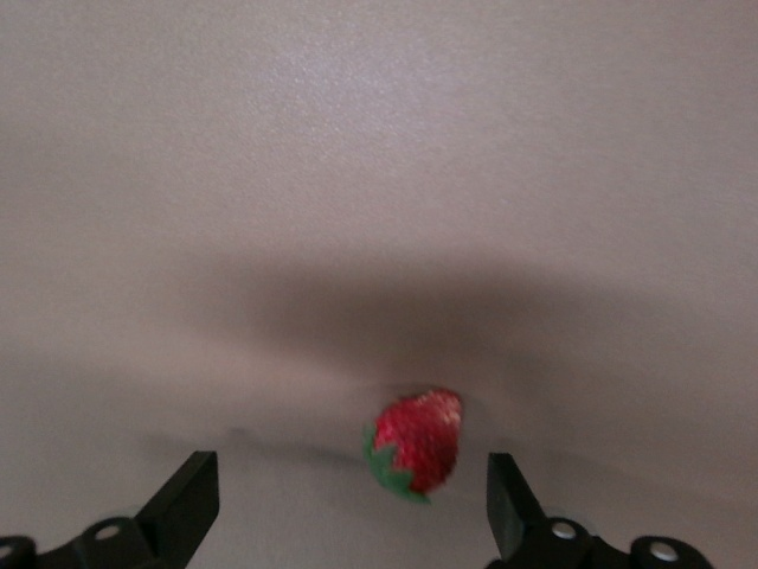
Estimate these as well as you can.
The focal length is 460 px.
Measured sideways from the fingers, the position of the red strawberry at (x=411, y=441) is 19 mm to the right.
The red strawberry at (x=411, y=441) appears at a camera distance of 143 mm.
